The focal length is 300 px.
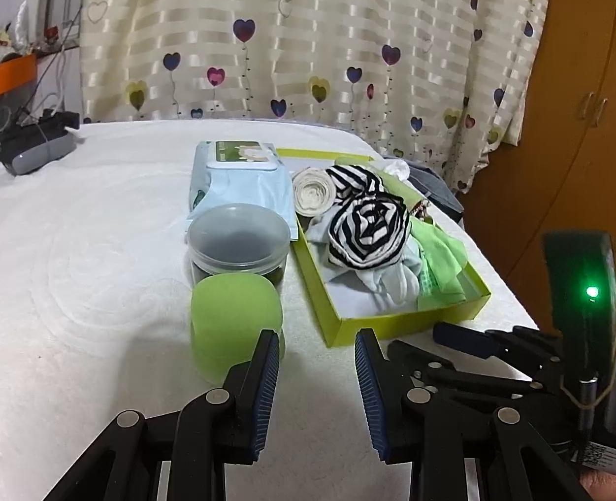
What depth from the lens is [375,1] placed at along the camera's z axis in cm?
58.5

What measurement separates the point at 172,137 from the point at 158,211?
0.757ft

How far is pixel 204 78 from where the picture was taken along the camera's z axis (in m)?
0.630

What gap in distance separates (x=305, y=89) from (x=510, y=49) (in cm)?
69.6

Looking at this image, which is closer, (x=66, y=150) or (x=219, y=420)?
(x=219, y=420)

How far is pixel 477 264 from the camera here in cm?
32.5

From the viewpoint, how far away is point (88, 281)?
0.686 ft

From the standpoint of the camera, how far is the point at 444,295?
0.248m

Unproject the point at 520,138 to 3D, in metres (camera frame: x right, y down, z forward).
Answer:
(0.732, -0.397, 0.810)

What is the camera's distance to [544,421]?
0.277ft

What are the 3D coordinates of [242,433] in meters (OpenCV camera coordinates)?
(-0.018, 0.048, 0.068)

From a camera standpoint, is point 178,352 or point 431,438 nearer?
point 431,438

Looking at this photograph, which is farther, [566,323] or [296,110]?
[296,110]

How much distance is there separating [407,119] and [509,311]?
2.535 feet

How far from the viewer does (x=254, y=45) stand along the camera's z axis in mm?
623

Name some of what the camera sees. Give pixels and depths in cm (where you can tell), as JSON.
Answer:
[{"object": "dark clear-lidded jar", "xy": [239, 246]}, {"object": "green jar", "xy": [237, 320], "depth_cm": 14.5}, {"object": "white-covered bench", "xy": [69, 271], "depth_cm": 21.1}, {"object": "blue wipes pack", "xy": [237, 177], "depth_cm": 24.6}, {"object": "cream roll", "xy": [313, 192], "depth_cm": 27.3}, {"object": "heart-print curtain", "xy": [315, 24], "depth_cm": 62.1}]

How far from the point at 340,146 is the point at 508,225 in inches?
29.43

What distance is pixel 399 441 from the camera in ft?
0.210
